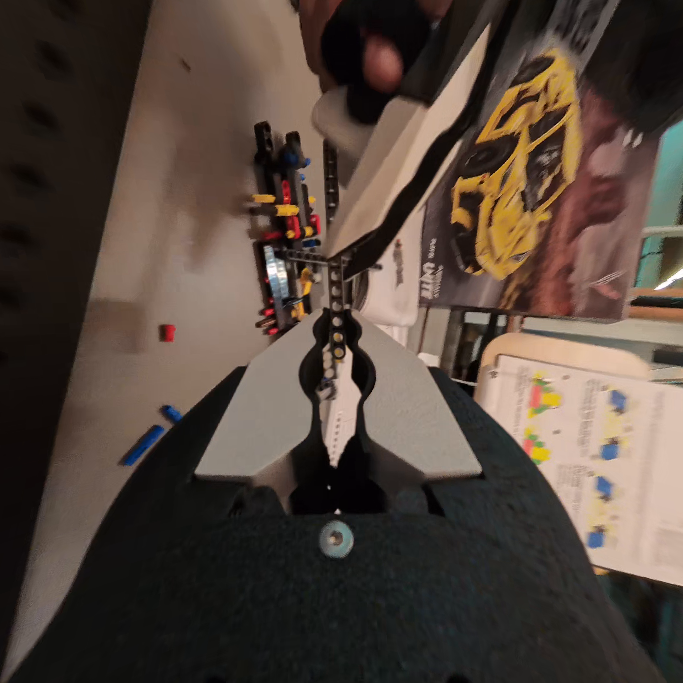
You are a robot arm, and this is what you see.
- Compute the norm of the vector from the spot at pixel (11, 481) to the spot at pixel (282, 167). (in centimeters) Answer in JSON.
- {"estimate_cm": 21.7}
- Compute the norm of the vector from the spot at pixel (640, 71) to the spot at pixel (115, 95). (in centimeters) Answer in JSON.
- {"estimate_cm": 22.7}
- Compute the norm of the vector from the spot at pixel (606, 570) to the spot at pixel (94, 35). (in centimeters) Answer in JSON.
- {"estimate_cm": 74.0}
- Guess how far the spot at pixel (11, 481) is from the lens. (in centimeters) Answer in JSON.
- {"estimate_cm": 11.3}
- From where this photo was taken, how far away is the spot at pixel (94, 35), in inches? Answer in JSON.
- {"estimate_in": 4.4}
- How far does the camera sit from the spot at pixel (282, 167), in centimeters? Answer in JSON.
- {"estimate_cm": 20.1}
